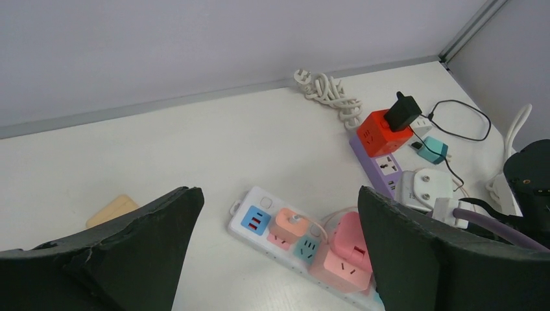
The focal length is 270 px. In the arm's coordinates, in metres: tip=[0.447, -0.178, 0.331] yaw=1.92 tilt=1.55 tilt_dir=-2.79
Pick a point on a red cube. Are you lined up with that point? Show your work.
Red cube: at (382, 133)
Going straight down, the gripper lands at: (218, 289)
Gap right in the picture ≈ 0.225 m
Gap up in the picture ≈ 0.208 m
Picture right, in the arm's axes = (cos(yaw), sin(yaw)) = (cos(1.92), sin(1.92)) = (-0.342, 0.940)
Picture up, in the arm's axes = (-sin(yaw), cos(yaw)) = (-0.940, -0.342)
Move = gap right × picture right + gap up × picture up = 0.225 × (-0.342, 0.940) + 0.208 × (-0.940, -0.342) = (-0.272, 0.140) m
New position = tip + move = (0.447, -0.178) + (-0.272, 0.140) = (0.175, -0.038) m
Distance to move = √((-0.272)² + 0.140²) = 0.306 m
Lined up (within 0.02 m)? 0.306 ≥ 0.02, so no
